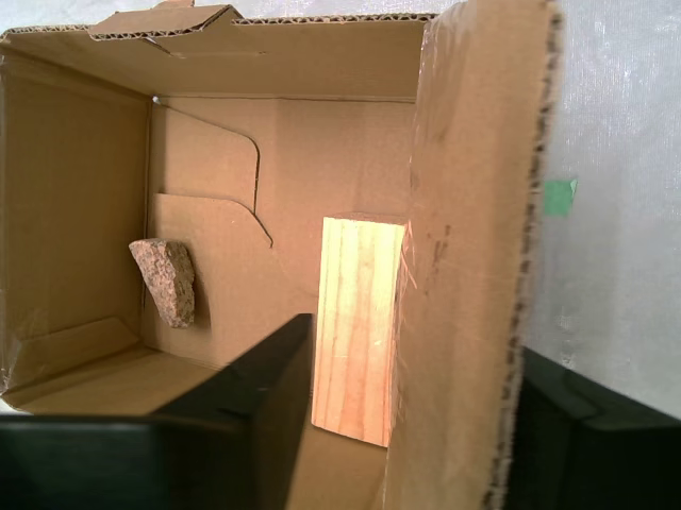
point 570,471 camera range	5.9 cm
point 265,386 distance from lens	6.6 cm
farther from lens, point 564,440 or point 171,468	Point 564,440
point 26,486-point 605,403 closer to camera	Point 26,486
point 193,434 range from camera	4.0 cm
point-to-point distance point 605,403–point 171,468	6.0 cm
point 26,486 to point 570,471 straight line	6.5 cm
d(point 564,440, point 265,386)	4.6 cm
